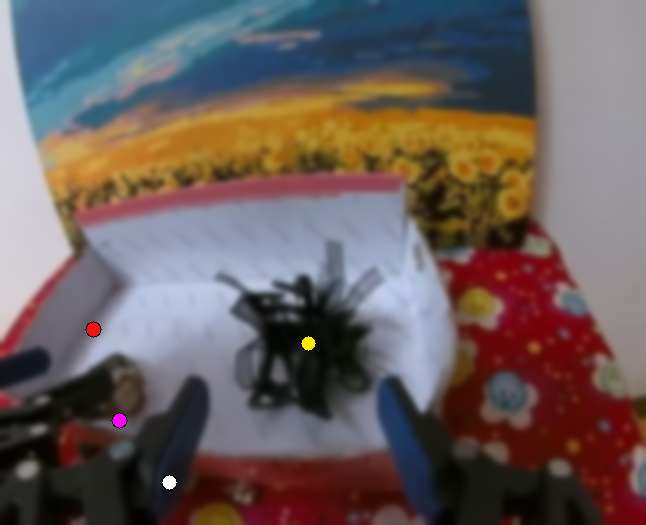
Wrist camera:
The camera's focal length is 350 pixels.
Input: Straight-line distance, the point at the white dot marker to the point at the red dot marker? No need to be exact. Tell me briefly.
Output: About 10 inches apart.
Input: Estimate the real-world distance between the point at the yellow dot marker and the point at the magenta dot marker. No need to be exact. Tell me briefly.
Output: About 5 inches, straight-line.
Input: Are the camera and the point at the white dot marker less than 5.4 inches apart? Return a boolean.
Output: true
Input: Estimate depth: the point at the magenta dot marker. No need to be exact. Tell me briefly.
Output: Close to 7 inches.
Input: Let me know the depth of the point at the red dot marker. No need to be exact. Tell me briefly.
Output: Estimated at 10 inches.
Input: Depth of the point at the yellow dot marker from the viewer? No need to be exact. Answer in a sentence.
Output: It's about 7 inches away.
